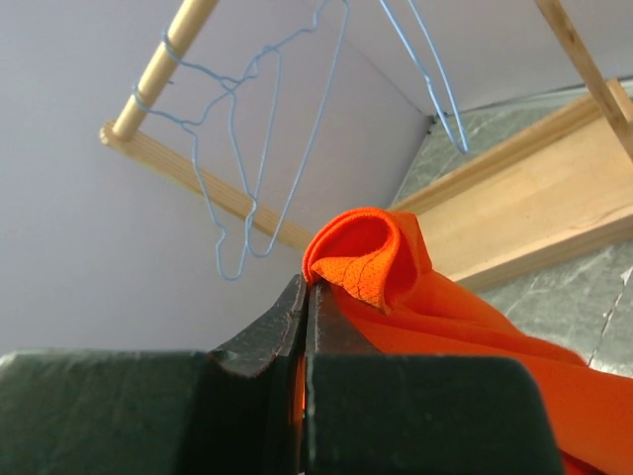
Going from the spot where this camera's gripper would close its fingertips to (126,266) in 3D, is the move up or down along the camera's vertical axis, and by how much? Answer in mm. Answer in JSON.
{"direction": "down", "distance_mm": 37}

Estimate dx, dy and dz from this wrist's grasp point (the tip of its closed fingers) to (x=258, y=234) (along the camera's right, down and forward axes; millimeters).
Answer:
(-133, -22, 677)

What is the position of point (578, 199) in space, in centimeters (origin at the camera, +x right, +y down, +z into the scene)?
(38.3, -5.4, 58.1)

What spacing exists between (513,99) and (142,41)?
0.709 meters

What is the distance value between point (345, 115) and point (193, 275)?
481mm

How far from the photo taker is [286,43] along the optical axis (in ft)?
2.602

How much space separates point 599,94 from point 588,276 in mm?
237

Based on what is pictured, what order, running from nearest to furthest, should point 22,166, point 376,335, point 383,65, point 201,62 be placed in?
point 376,335, point 22,166, point 201,62, point 383,65

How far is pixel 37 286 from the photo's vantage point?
620 mm

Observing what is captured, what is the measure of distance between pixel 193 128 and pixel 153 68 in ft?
0.814

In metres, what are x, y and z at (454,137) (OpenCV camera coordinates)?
(0.282, -0.213, 0.837)

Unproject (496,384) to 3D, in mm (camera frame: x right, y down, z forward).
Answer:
(14, 12, 32)

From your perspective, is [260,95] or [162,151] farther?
[260,95]

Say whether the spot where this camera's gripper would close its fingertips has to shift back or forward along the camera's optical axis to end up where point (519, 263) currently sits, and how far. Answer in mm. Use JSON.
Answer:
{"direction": "forward", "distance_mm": 424}

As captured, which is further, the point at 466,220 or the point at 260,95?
the point at 260,95

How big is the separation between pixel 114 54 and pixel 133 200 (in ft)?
0.784

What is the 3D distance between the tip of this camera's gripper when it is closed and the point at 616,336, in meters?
0.497

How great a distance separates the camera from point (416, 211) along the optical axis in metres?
0.828

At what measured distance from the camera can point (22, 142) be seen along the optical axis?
23.03 inches

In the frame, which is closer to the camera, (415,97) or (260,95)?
(260,95)

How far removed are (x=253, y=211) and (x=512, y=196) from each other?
0.454m

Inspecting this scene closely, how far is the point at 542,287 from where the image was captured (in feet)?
1.863

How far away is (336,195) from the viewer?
2.959 ft

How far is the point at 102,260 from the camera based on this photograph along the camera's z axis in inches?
26.08

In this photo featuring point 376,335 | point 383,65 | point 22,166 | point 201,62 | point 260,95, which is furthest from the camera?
point 383,65

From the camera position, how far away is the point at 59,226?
0.623m

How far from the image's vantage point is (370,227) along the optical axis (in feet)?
0.445
